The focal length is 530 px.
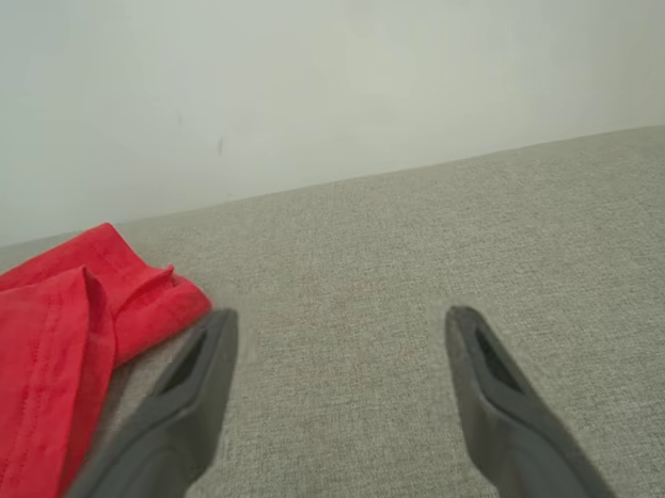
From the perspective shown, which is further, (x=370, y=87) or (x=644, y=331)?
(x=370, y=87)

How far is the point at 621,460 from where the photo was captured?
0.171 m

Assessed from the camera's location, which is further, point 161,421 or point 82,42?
point 82,42

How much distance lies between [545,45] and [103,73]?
1.394 feet

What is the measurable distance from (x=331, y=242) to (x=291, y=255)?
2.5 centimetres

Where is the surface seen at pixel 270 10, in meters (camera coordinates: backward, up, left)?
(-0.488, 0.218, 0.055)

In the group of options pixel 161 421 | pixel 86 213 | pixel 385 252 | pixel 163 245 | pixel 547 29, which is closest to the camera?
pixel 161 421

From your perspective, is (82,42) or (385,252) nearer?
(385,252)

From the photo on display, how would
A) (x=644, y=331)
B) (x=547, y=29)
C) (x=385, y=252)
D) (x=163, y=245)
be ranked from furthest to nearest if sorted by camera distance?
1. (x=547, y=29)
2. (x=163, y=245)
3. (x=385, y=252)
4. (x=644, y=331)

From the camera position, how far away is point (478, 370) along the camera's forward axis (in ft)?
0.295

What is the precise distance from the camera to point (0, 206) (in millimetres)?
581

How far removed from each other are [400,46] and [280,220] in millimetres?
242

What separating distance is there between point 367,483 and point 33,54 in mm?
509

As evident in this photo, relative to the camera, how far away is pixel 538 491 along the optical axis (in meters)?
0.068

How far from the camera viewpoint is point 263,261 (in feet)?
1.033

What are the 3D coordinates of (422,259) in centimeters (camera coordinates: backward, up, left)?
(-28.8, -0.6, -5.0)

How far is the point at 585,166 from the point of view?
364 millimetres

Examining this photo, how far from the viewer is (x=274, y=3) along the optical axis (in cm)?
48.5

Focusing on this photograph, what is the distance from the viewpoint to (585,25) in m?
0.492

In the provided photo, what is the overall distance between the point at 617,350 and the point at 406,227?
14.3cm

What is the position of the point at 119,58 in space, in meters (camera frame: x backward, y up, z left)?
(-0.508, 0.179, 0.199)

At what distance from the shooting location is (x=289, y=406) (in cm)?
21.6

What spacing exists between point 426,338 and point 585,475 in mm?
168
